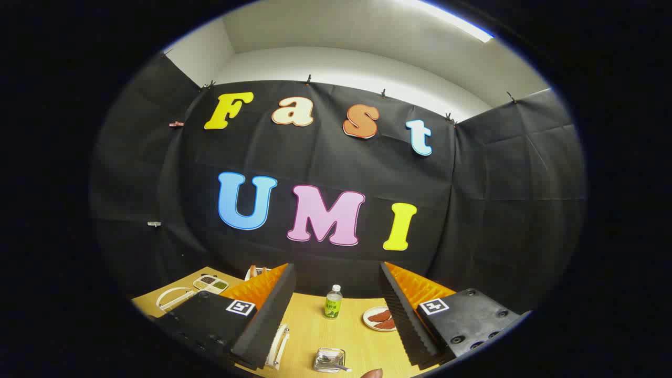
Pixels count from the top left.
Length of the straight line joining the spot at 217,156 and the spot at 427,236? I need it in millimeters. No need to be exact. 1348 millimeters
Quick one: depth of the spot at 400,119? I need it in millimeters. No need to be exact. 922 millimeters
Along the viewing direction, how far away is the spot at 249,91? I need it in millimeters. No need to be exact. 801 millimeters
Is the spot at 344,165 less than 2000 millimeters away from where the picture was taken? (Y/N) Y
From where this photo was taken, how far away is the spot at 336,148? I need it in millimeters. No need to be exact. 862 millimeters
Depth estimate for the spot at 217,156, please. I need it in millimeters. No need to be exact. 781 millimeters
